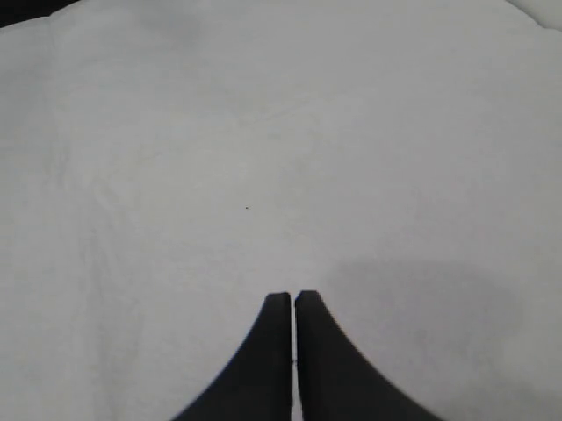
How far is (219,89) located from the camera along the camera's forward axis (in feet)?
1.037

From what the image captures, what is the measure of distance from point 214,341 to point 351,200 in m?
0.104

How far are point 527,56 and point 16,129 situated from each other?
1.196ft

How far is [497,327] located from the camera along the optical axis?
19.1 centimetres

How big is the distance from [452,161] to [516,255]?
0.217 ft

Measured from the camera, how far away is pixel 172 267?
22.2 cm

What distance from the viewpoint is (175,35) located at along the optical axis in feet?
1.205

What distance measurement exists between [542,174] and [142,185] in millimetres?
230

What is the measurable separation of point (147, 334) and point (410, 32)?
0.291 meters

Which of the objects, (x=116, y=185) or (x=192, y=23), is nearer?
(x=116, y=185)

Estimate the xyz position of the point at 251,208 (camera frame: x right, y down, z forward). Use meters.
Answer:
(-0.020, 0.009, 0.243)

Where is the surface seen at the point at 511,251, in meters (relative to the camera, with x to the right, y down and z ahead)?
(0.111, 0.029, 0.215)

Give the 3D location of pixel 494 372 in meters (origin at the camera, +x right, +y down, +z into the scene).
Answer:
(0.086, 0.074, 0.180)

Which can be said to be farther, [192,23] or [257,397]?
[192,23]

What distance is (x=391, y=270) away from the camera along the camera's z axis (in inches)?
8.38

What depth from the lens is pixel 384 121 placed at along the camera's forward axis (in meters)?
0.282

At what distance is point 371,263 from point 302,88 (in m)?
0.148

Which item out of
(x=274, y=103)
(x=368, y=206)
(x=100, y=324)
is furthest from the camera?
(x=274, y=103)

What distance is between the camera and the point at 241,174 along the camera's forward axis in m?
0.260

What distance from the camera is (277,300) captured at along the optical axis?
0.111 m

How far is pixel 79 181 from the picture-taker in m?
0.265

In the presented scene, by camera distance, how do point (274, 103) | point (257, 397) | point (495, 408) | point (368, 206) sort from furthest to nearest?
point (274, 103)
point (368, 206)
point (495, 408)
point (257, 397)

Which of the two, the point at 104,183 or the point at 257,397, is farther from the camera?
the point at 104,183
